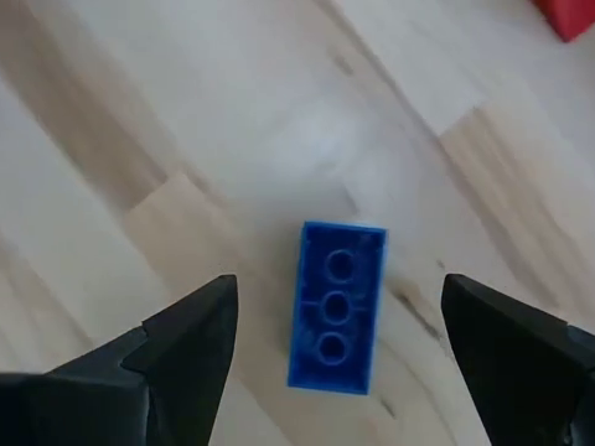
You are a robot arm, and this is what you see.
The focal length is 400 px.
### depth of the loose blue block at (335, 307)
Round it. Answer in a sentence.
It's 15 cm away.

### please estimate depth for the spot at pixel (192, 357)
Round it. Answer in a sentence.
It's roughly 7 cm from the lens.

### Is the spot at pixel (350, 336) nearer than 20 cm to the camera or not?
Yes.

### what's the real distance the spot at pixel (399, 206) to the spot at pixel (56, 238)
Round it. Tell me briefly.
Close to 15 cm.

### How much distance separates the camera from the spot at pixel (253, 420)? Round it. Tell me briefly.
18 cm from the camera.

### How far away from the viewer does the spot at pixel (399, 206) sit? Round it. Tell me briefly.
Maybe 17 cm.

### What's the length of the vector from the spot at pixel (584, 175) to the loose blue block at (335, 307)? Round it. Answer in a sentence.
That's roughly 12 cm.

